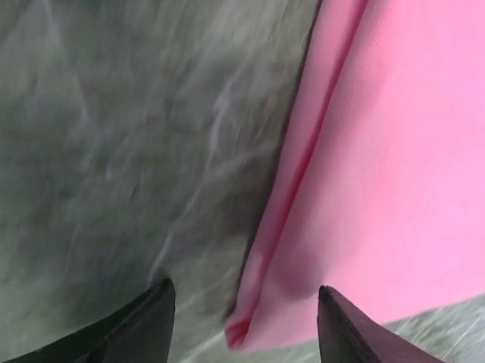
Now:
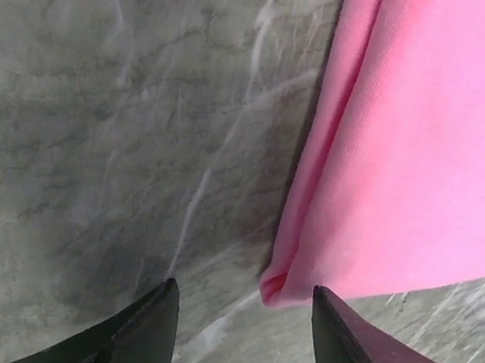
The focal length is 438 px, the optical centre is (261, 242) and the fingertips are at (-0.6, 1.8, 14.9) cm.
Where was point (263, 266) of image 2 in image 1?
[227, 312]
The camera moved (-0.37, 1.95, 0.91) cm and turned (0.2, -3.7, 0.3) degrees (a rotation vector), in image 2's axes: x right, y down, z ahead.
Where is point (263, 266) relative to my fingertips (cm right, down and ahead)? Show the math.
Match in image 1: (227, 312)
Lens distortion: small
With the camera's turn undone = (227, 312) rotated by (-0.2, 3.7, -0.3) degrees = (256, 313)
Shift in y = 313 - 266 = 47 px
Pixels from centre = 313 - 242 = 71 px
Depth = (focal length × move down - pixels from centre × move ahead) / shift = (438 × 1.95 - 71 × 0.91) / 47 = (854.1 - 64.61) / 47 = 789.49 / 47 = 16.8 cm
Right of the camera = (x - centre x) × depth / focal length = (263 - 261) × 16.8 / 438 = 0.1 cm
Down from the camera = (y - centre y) × depth / focal length = (266 - 242) × 16.8 / 438 = 0.9 cm
From the fingertips = (right, down, depth) - fingertips = (0.1, 0.9, 16.8) - (-0.6, 1.8, 14.9) = (0.7, -0.9, 1.9) cm
Between the fingers? no
